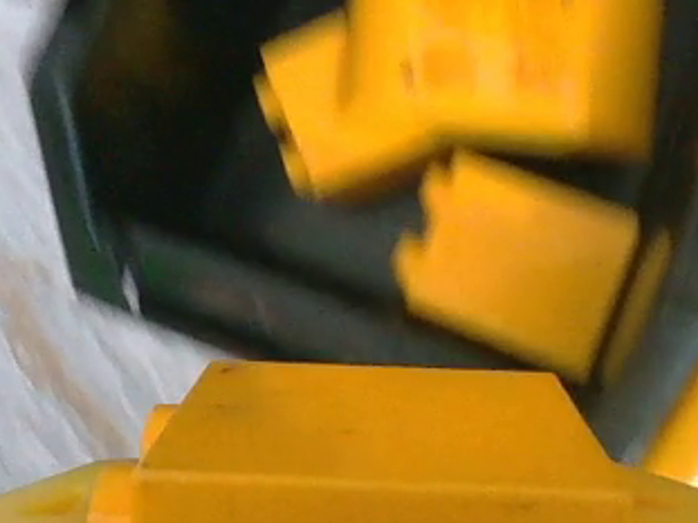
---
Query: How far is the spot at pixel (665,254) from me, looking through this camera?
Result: 5.4 inches from the camera.
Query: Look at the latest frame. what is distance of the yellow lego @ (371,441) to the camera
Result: The depth is 2.8 inches.
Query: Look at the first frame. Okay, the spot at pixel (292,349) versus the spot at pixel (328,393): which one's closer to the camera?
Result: The spot at pixel (328,393) is closer.
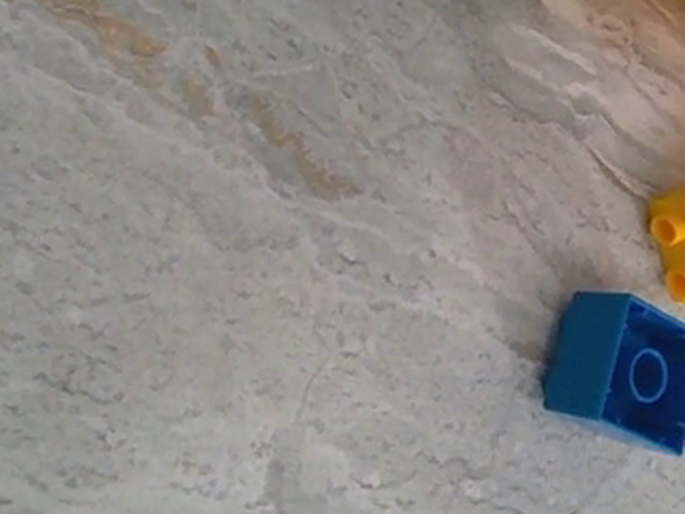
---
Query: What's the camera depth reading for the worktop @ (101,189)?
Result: It's about 6.6 inches away.
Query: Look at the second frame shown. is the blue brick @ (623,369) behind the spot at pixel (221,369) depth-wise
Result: Yes
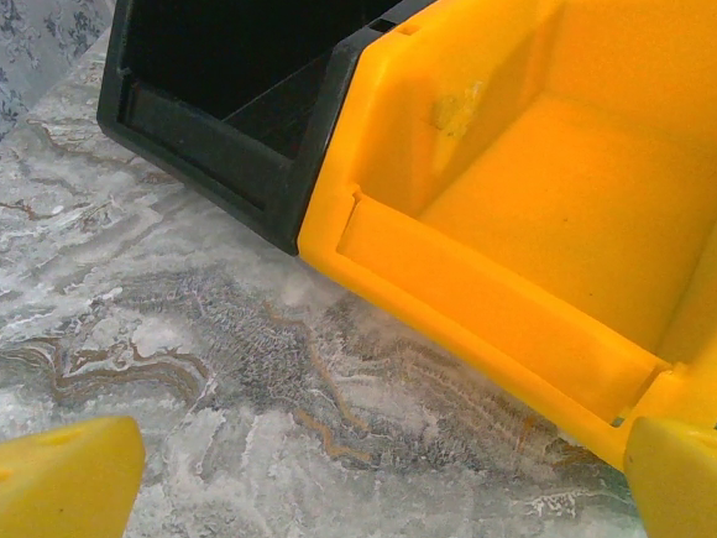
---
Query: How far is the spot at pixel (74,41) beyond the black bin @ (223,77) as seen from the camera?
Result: Close to 5.5 inches.
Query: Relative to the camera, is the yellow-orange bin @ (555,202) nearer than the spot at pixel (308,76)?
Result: Yes
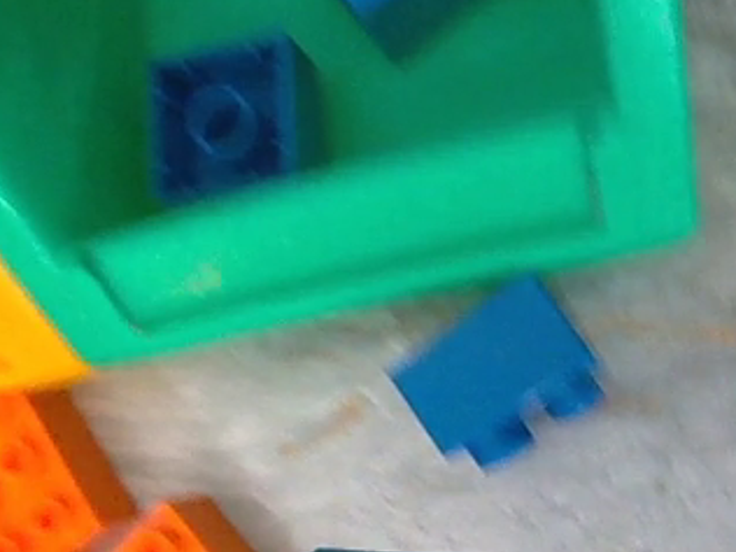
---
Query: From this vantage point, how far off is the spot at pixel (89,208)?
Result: Roughly 7.1 inches.
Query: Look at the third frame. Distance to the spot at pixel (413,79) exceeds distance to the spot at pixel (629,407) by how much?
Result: Roughly 1.4 inches.
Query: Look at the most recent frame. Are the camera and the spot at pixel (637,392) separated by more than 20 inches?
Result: No
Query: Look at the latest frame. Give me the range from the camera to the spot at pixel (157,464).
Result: 8.4 inches or so.
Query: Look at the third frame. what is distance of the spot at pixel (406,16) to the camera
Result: Looks like 5.9 inches.
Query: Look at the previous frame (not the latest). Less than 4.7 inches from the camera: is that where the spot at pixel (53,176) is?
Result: No
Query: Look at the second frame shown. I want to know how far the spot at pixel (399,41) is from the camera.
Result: That's 7.9 inches.
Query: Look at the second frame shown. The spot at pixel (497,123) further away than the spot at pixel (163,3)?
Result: Yes
